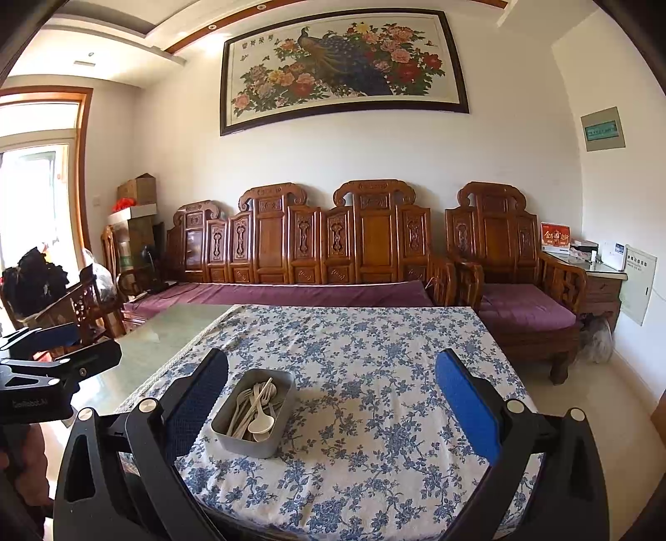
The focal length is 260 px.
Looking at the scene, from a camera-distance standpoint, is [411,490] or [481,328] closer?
[411,490]

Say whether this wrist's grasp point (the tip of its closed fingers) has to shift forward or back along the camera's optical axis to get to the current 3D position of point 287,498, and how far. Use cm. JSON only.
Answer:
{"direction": "forward", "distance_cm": 15.9}

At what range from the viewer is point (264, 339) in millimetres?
786

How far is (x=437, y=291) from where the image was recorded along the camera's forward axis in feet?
3.999

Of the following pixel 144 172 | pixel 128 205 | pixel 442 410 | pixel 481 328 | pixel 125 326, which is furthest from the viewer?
pixel 144 172

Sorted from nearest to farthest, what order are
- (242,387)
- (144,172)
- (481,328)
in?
(242,387)
(481,328)
(144,172)

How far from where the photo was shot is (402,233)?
4.955 feet

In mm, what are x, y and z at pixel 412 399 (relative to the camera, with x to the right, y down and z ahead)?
(174, 255, 493)

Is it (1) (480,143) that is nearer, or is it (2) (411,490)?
(2) (411,490)

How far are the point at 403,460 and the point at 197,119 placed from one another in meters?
2.423

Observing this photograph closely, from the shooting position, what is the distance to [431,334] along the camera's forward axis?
29.20 inches

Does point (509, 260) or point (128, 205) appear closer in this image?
point (509, 260)

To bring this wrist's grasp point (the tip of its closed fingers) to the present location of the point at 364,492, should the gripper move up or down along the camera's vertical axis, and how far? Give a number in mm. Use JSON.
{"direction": "down", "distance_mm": 291}

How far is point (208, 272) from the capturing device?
1.821 m

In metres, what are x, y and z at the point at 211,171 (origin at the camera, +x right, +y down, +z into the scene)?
(-0.940, -0.857, 1.727)

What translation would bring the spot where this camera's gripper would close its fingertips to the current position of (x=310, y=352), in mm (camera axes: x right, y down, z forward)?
(-60, 164, 574)

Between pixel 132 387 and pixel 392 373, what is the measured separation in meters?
0.715

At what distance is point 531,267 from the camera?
1.312 meters

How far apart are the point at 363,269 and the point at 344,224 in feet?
0.992

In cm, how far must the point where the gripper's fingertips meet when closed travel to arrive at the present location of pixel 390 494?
34.3

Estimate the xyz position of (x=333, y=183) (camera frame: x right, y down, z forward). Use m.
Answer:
(0.013, -0.634, 1.594)

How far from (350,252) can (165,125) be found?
2.066 metres

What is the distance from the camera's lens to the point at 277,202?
1656 mm

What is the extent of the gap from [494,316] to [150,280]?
2289mm

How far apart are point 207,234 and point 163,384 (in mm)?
1510

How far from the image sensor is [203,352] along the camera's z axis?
0.704 metres

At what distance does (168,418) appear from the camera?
6.2cm
